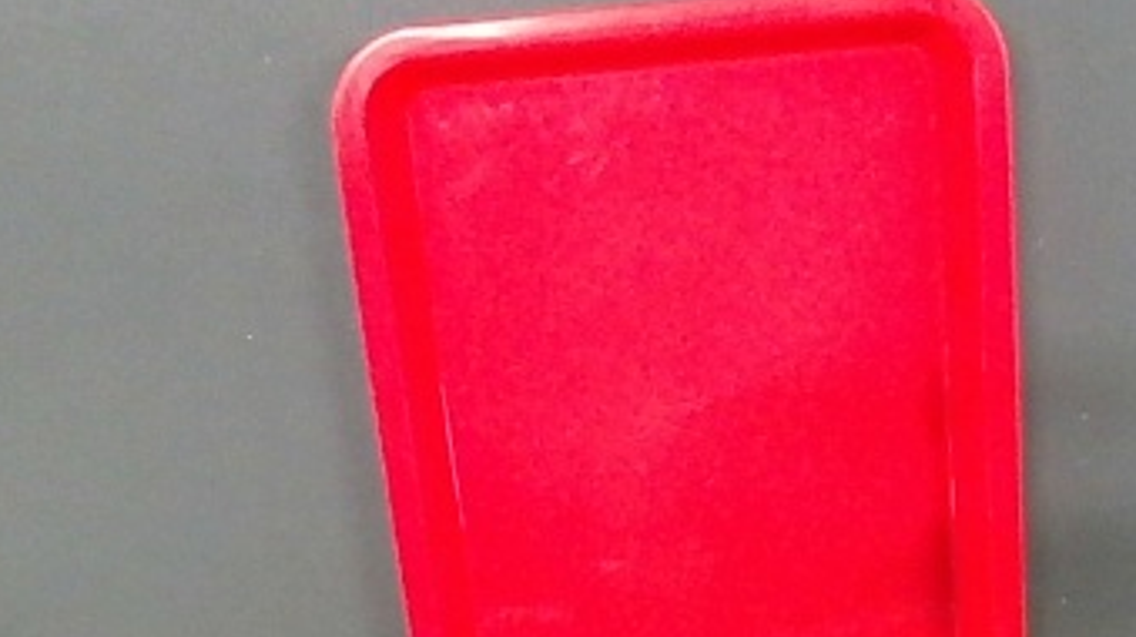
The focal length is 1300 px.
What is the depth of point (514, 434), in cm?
56.8
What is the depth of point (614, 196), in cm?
54.1
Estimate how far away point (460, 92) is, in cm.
53.1
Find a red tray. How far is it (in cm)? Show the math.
Position in the image: (685, 269)
Opposite edges: (380, 418), (1017, 360)
Span in the image = √((1017 - 380)² + (418 - 360)²) = 640 px
Real span ≈ 26.6 cm
Depth = focal length · real span / span in the image = 1300 · 26.6 / 640 = 54.0 cm
